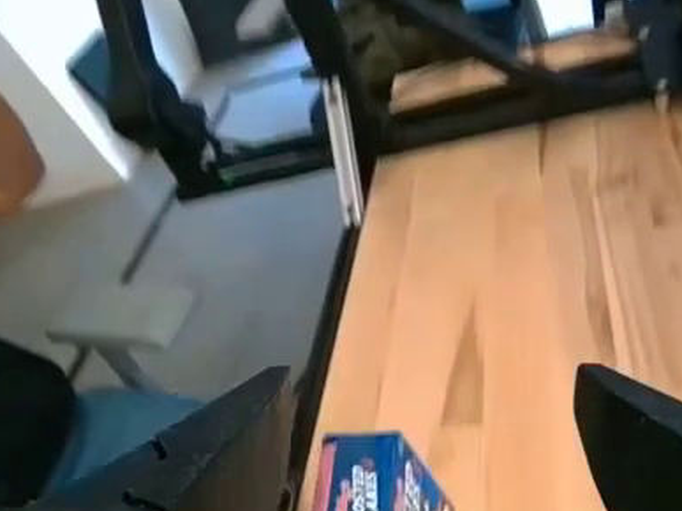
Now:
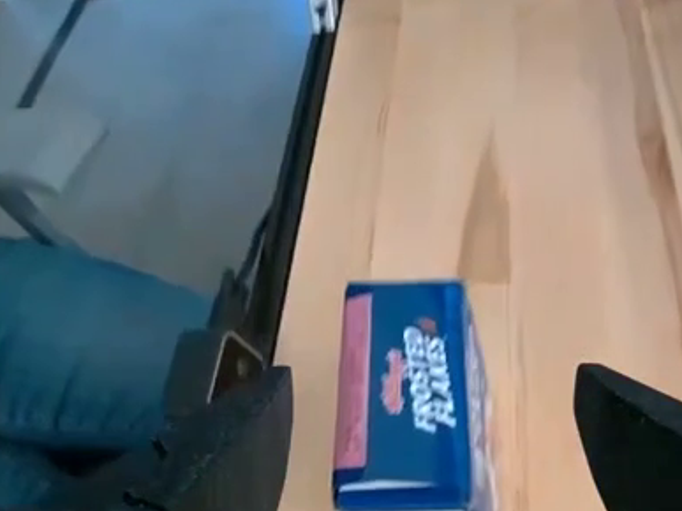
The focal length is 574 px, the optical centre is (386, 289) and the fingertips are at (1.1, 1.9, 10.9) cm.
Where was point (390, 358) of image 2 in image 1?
[342, 486]
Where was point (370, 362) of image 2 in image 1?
[330, 488]
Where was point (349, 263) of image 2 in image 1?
[362, 413]
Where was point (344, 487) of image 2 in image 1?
out of view
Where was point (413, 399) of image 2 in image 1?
out of view
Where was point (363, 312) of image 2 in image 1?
[330, 456]
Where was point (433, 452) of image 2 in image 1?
out of view
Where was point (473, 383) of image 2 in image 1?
[408, 503]
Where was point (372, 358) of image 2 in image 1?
[331, 486]
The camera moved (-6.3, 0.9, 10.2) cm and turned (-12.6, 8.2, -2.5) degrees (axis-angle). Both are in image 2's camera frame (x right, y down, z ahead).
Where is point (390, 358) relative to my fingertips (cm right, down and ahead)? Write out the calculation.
In image 1: (342, 486)
Lens distortion: small
With the camera's turn undone = (342, 486) rotated by (12.6, -8.2, 2.5) degrees = (256, 352)
Parallax in x = 256 - 390 = -134 px
Pixels from centre = 256 - 386 = -130 px
Depth = (focal length × move right - pixels from centre × move ahead) / parallax = (574 × (-6.3) - (-130) × 10.2) / (-134) = (-3616.2 - (-1326)) / (-134) = -2290.2 / (-134) = 17.1 cm
Right of the camera = (x - centre x) × depth / focal length = (390 - 386) × 17.1 / 574 = 0.1 cm
Down from the camera = (y - centre y) × depth / focal length = (358 - 289) × 17.1 / 574 = 2.1 cm
From the fingertips = (right, down, depth) - fingertips = (0.1, 2.1, 17.1) - (1.1, 1.9, 10.9) = (-1.0, 0.2, 6.2) cm
Between the fingers? no
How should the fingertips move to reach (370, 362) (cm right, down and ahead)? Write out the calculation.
In image 1: (330, 488)
Lens distortion: small
With the camera's turn undone = (330, 488) rotated by (12.6, -8.2, 2.5) degrees = (244, 353)
Parallax in x = 244 - 370 = -126 px
Pixels from centre = 244 - 386 = -142 px
Depth = (focal length × move right - pixels from centre × move ahead) / parallax = (574 × (-6.3) - (-142) × 10.2) / (-126) = (-3616.2 - (-1448.4)) / (-126) = -2167.8 / (-126) = 17.2 cm
Right of the camera = (x - centre x) × depth / focal length = (370 - 386) × 17.2 / 574 = -0.5 cm
Down from the camera = (y - centre y) × depth / focal length = (362 - 289) × 17.2 / 574 = 2.2 cm
From the fingertips = (right, down, depth) - fingertips = (-0.5, 2.2, 17.2) - (1.1, 1.9, 10.9) = (-1.6, 0.3, 6.3) cm
Between the fingers? no
